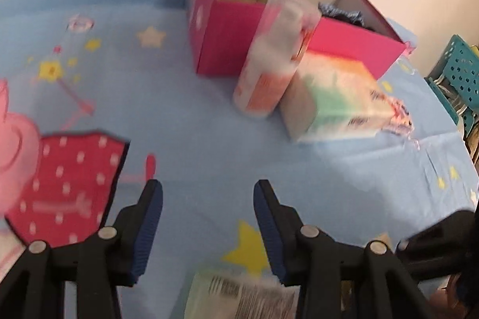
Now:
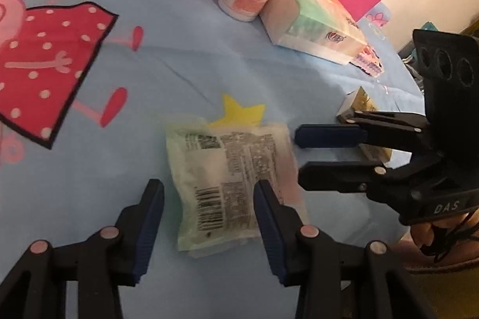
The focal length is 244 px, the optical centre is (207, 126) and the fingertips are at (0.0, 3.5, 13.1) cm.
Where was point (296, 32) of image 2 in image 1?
[316, 130]
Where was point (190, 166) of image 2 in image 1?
[204, 303]
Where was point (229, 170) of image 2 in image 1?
[235, 316]
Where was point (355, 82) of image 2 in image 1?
[383, 154]
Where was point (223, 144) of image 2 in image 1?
[240, 294]
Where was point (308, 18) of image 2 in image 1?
[327, 116]
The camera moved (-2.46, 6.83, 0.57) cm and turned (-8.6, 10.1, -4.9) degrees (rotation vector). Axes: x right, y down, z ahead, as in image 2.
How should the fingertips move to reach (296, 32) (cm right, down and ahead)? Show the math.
In image 1: (316, 130)
Lens distortion: too large to triangulate
Depth ~ 20.9 cm
Right of the camera ~ 8.5 cm
Down from the camera ~ -8.9 cm
From the fingertips = (right, down, depth) - fingertips = (8.5, -8.9, 20.9) - (0.0, 3.5, 13.1) = (8.5, -12.4, 7.8) cm
Between the fingers? no
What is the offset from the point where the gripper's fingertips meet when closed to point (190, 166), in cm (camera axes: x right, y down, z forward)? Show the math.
In image 1: (204, 303)
Lens distortion: too large to triangulate
Depth ~ 13.0 cm
Right of the camera = (x - centre x) * depth / focal length = (190 - 207) * 13.0 / 244 = -0.9 cm
Down from the camera = (y - centre y) * depth / focal length = (166 - 126) * 13.0 / 244 = 2.1 cm
From the fingertips = (right, down, depth) - fingertips = (-0.9, 2.1, 13.0) - (0.0, 3.5, 13.1) = (-0.9, -1.4, -0.1) cm
Between the fingers? maybe
